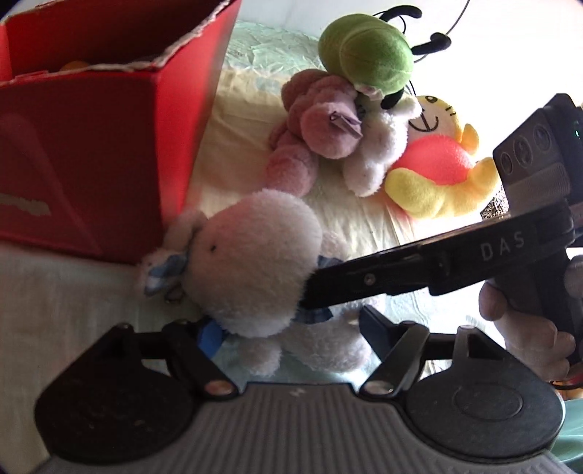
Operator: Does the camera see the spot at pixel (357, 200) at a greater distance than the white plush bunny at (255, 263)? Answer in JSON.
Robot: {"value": true}
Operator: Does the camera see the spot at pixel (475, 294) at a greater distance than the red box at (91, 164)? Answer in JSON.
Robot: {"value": true}
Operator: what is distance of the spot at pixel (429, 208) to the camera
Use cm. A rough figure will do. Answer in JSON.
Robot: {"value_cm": 23}
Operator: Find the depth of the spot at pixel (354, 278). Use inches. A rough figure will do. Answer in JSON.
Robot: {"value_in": 4}
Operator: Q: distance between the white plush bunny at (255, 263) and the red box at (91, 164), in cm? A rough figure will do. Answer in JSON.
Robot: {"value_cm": 8}
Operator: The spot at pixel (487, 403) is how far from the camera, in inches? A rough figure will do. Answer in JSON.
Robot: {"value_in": 2}
